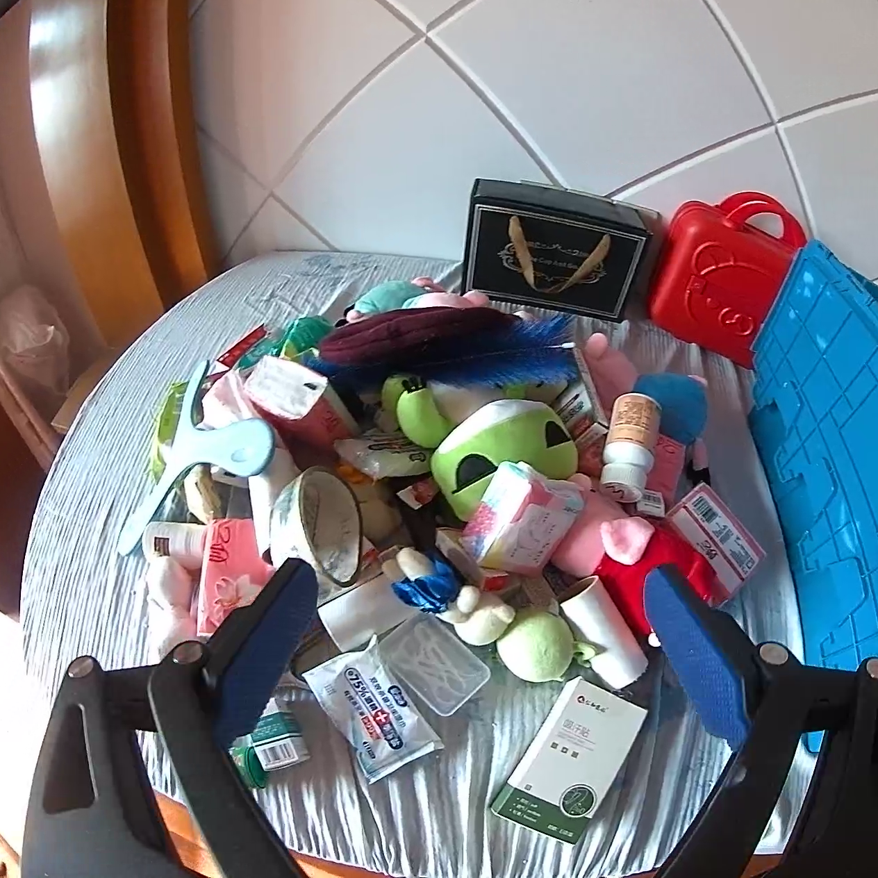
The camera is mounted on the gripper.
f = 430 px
Side to side, the width of the pink tissue pack at (526, 512) is about 7.4 cm.
As the crow flies, the green plush toy at (510, 428) to the black box at (560, 227) is 37.0 cm.
